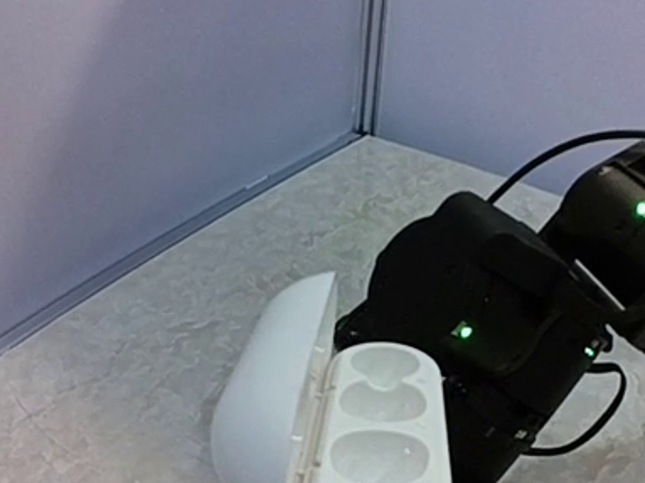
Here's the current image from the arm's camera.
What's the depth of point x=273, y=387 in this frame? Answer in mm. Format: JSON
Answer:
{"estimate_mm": 83}
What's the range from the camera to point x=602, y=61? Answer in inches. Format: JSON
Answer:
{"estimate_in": 28.2}
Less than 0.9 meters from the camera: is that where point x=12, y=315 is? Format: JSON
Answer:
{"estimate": true}
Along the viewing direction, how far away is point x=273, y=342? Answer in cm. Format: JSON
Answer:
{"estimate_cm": 9.4}
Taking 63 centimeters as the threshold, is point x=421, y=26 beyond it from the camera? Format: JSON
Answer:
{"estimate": true}
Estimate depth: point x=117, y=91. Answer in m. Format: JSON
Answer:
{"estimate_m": 0.547}
